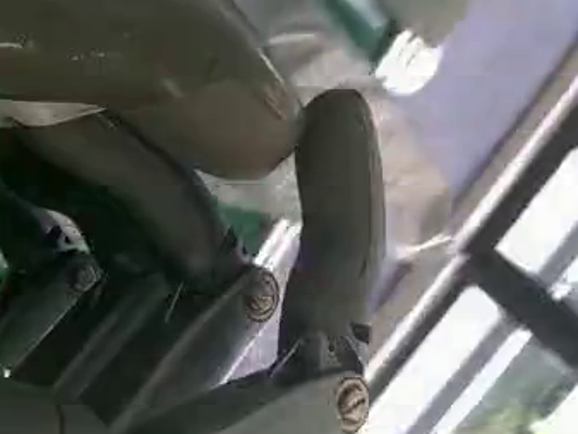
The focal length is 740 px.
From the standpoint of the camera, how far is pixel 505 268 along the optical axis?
270.3cm

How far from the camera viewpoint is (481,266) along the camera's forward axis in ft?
9.01

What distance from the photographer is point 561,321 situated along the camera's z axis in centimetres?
255.0

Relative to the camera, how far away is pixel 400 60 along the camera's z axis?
2.155ft
